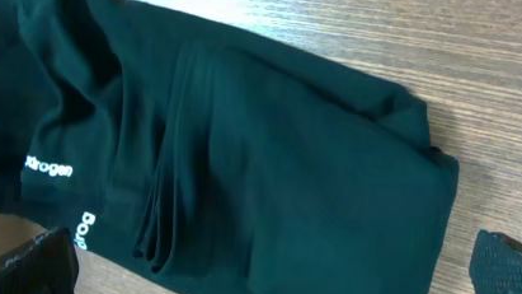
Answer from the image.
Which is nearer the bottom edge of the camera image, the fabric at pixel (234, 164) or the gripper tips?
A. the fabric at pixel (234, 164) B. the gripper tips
B
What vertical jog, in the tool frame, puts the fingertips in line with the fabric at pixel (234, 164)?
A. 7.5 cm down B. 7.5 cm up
A
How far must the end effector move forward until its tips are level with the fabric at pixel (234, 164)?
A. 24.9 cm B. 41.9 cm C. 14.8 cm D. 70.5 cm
C
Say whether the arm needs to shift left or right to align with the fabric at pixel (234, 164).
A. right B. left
B
